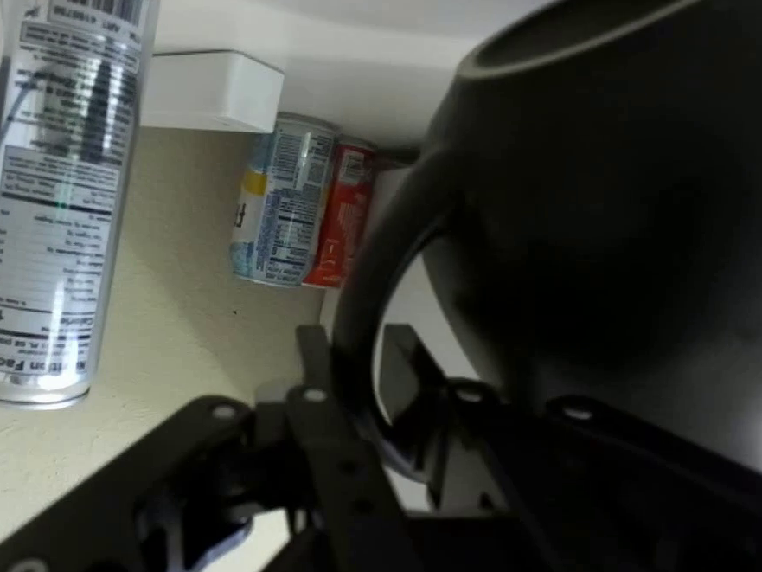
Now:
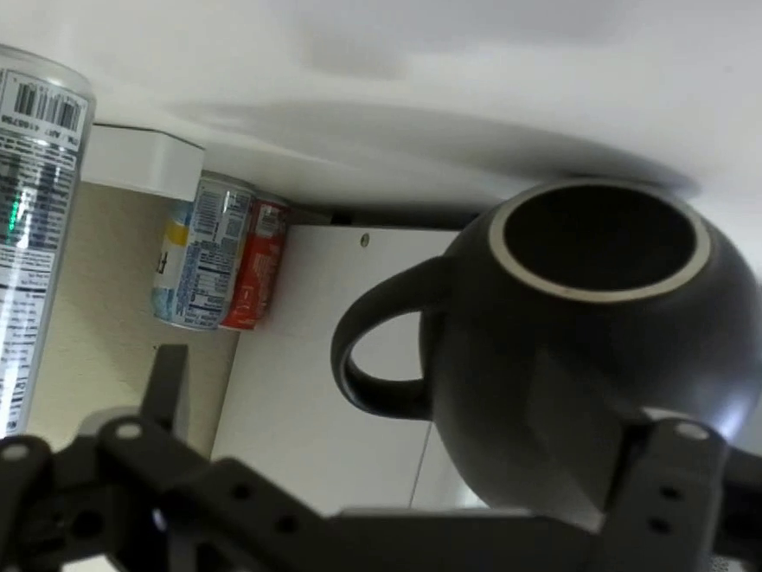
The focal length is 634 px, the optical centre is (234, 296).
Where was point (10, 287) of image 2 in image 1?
[71, 207]
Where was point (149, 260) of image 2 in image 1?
[226, 216]
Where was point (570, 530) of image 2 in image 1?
on the gripper
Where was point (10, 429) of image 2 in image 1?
[79, 370]
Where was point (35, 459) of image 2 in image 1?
on the gripper
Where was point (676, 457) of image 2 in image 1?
on the gripper
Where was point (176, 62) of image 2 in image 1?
out of view
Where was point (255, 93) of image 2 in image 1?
out of view
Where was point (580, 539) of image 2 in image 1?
on the gripper
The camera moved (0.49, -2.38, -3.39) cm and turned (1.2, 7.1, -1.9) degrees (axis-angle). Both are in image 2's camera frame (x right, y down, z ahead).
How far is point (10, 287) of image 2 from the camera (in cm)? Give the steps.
In image 1: (71, 207)
Lens distortion: small
Corrected for the turn = (71, 207) rotated by (-1.2, -7.1, 1.9) degrees = (-12, 210)
Disparity in y = 210 - 287 = -77 px
Pixels from centre = 210 - 296 = -86 px
Depth = (focal length × move down - pixels from centre × move ahead) / disparity = (634 × (-2.38) - (-86) × (-3.39)) / (-77) = (-1508.92 - 291.54) / (-77) = -1800.46 / (-77) = 23.4 cm
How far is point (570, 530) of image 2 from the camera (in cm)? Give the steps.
In image 1: it moves with the camera, so can't triangulate
Depth ≈ 9.3 cm
